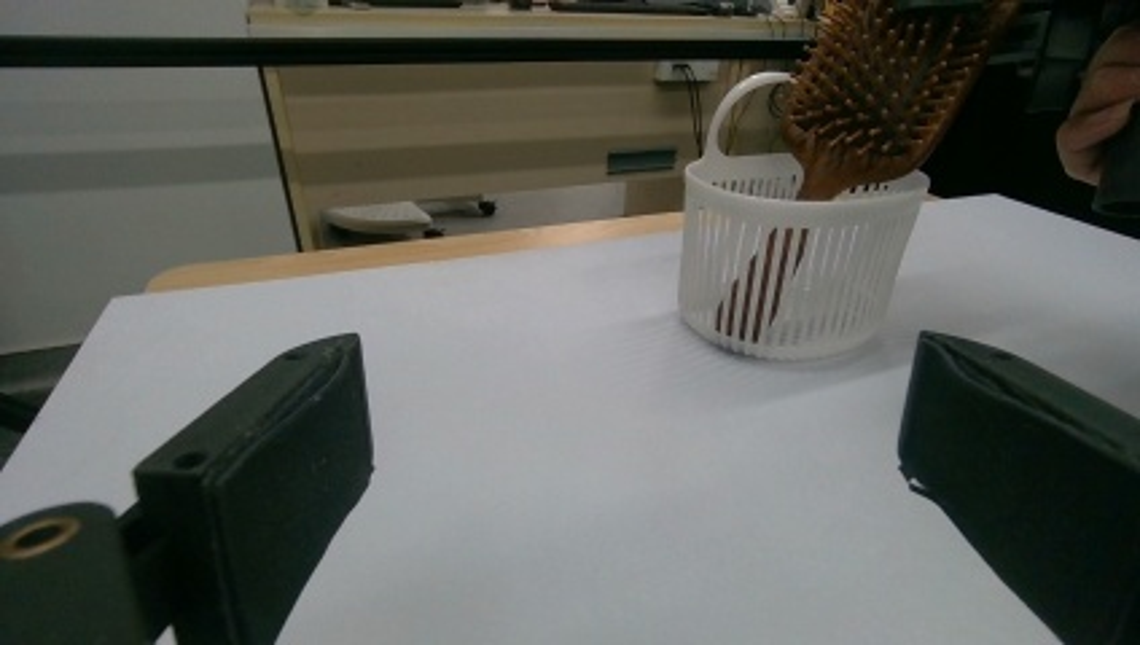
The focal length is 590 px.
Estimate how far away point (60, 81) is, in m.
1.06
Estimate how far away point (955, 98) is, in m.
0.29
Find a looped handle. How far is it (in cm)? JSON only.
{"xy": [762, 79], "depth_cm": 33.6}
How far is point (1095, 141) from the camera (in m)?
0.25
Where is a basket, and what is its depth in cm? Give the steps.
Location: (789, 262)
Edge pixels: (685, 188), (899, 260)
Size in the image = √((899 − 685)² + (260 − 188)²) = 226 px
Physical size ≈ 12.2 cm
Distance from the camera = focal length × physical size ÷ size in the image = 590 × 12.2 ÷ 226 = 31.8 cm
